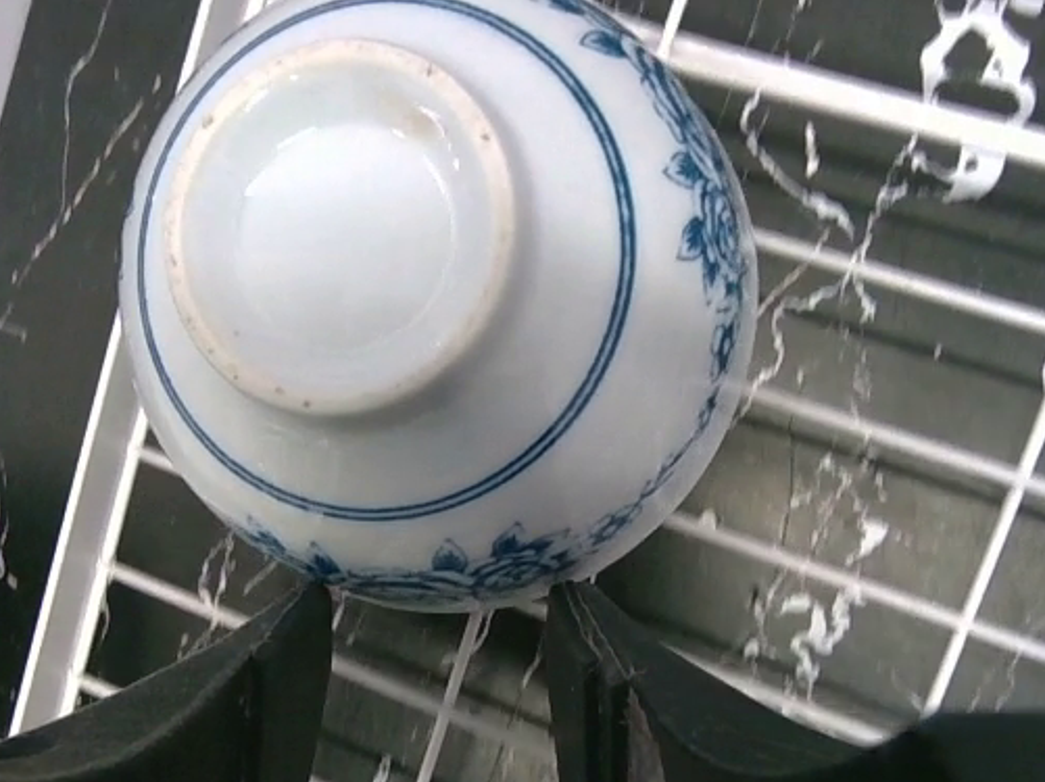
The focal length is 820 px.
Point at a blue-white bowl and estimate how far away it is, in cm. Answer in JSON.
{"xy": [428, 290], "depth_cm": 10.6}
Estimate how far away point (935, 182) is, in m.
0.18
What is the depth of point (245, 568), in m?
0.22
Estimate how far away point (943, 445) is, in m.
0.18
